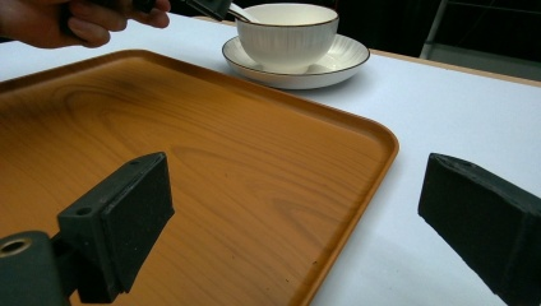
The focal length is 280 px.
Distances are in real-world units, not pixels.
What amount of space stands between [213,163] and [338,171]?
93mm

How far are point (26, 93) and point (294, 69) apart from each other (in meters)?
0.294

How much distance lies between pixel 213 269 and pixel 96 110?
0.218m

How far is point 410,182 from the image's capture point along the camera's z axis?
20.0 cm

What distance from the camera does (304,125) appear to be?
0.252 m

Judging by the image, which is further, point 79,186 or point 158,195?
point 79,186

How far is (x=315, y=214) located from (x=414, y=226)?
6.1 cm

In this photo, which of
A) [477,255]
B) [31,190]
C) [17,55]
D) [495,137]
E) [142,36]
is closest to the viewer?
[477,255]

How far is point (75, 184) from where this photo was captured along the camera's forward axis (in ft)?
0.631

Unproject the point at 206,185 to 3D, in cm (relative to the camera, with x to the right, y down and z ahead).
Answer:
(-4.4, 2.3, 19.2)

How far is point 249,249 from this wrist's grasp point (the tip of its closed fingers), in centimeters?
6.6

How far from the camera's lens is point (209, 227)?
164 mm

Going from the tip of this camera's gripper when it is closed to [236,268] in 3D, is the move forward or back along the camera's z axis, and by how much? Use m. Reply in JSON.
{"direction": "forward", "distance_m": 0.032}

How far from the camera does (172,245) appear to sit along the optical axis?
0.509ft

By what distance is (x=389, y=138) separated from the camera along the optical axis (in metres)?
0.221

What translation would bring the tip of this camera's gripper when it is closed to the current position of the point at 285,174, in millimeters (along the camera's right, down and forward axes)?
(2, 9, 89)

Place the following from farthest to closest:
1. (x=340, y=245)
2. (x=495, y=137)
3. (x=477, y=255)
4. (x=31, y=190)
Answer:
(x=495, y=137), (x=31, y=190), (x=340, y=245), (x=477, y=255)

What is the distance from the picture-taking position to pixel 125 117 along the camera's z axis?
0.261 meters

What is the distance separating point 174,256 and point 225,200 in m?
0.046

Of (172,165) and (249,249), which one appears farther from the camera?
(172,165)

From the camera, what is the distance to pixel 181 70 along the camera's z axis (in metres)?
0.347

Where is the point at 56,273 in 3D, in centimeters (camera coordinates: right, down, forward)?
(-3.7, 2.1, 4.8)

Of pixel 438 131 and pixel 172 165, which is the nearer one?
pixel 172 165

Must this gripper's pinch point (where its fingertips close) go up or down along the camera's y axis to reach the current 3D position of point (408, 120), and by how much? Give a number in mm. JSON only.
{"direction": "up", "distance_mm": 38}

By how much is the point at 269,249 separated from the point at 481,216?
108 mm

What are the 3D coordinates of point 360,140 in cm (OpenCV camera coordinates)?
(7.6, -1.0, 23.4)

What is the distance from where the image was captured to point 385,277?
0.145m
